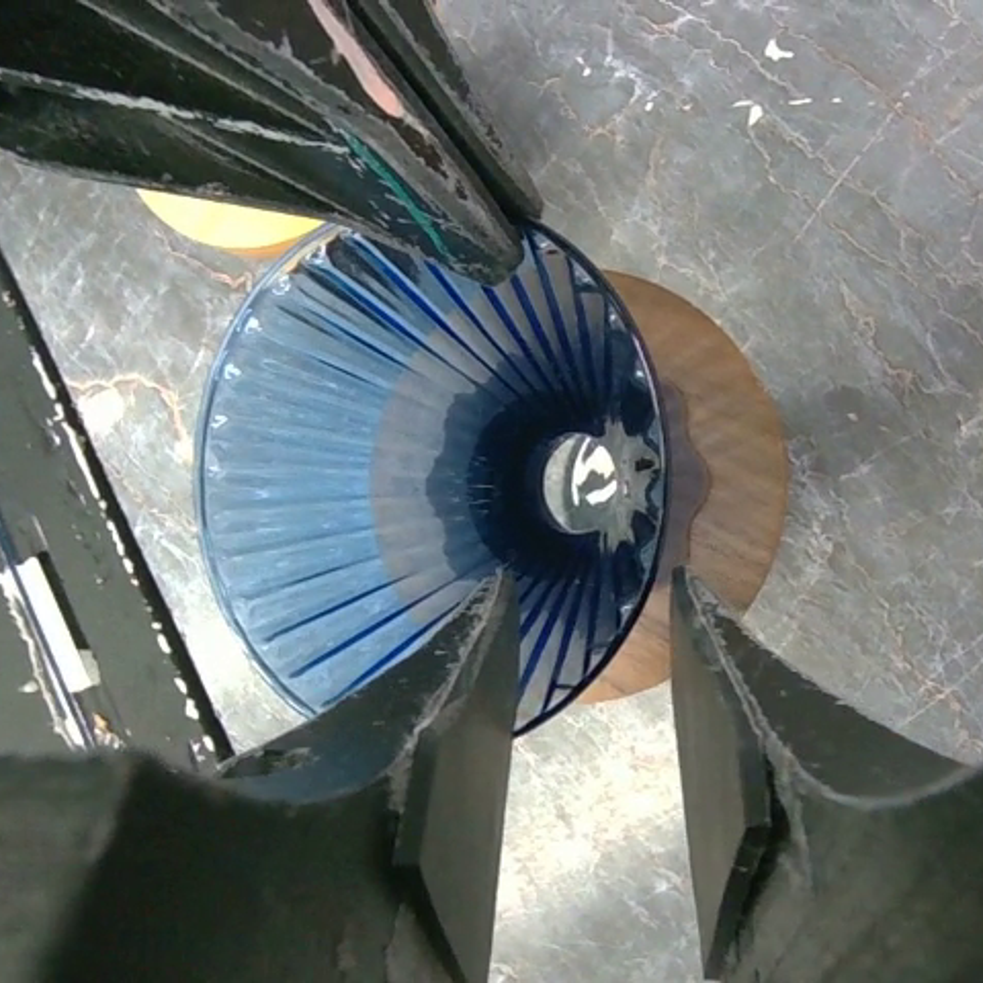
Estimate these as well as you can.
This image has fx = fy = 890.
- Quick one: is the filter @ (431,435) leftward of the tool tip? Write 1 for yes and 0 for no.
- 1
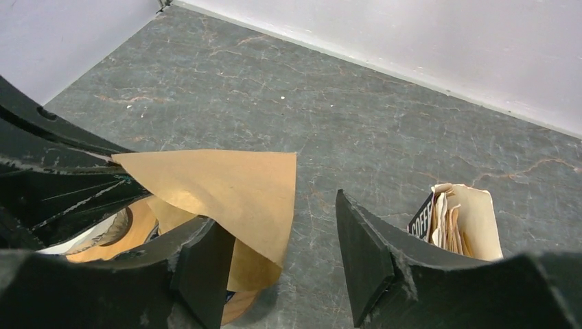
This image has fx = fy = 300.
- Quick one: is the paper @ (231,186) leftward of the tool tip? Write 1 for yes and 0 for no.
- 1
